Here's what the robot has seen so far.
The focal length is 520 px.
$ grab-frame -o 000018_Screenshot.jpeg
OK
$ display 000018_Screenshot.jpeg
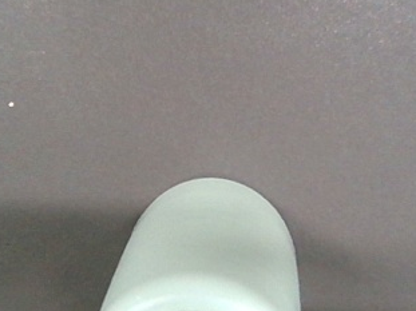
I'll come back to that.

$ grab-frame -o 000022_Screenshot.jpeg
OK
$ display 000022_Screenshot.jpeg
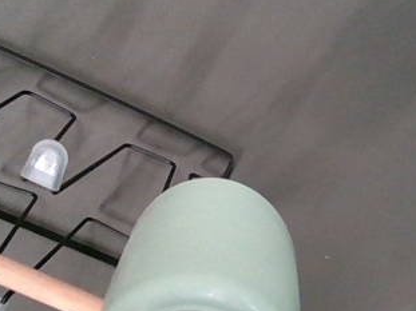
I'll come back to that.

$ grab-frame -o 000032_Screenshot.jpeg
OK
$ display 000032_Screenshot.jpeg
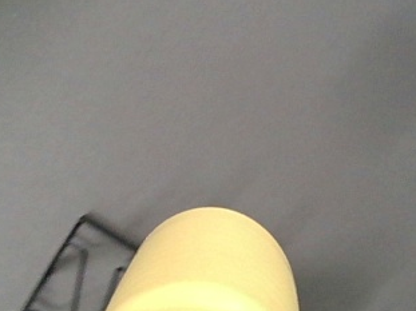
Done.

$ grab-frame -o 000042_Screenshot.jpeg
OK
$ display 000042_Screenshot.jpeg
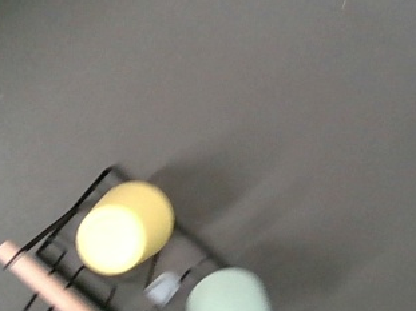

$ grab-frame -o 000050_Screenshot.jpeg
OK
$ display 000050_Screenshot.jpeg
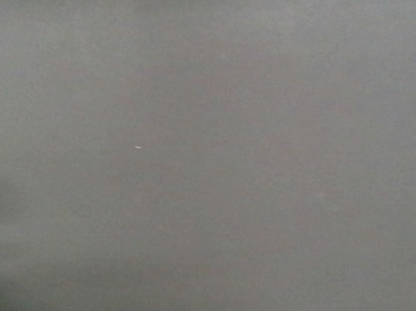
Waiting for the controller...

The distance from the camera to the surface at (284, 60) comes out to 61 cm.
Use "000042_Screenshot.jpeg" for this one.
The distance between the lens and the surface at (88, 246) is 41 cm.
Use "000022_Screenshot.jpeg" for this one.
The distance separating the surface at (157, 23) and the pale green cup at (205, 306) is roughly 31 cm.
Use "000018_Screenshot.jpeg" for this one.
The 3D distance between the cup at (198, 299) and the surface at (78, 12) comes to 13 cm.
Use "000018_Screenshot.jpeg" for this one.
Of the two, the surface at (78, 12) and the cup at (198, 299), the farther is the surface at (78, 12).
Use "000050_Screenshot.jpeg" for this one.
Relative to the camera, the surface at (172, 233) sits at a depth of 64 cm.
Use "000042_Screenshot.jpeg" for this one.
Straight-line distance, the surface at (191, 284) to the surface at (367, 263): 20 cm.
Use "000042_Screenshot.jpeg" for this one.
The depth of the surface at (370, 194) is 57 cm.
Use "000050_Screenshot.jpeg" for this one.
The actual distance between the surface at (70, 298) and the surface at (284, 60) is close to 40 cm.
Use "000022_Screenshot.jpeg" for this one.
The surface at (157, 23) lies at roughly 40 cm from the camera.
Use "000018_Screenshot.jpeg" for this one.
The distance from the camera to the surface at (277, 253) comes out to 16 cm.
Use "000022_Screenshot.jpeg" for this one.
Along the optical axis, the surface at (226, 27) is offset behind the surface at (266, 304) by 28 cm.
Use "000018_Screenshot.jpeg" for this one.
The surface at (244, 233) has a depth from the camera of 16 cm.
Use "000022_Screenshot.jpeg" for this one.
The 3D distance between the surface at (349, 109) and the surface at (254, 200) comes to 25 cm.
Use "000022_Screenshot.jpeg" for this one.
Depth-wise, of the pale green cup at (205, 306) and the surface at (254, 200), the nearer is the pale green cup at (205, 306).
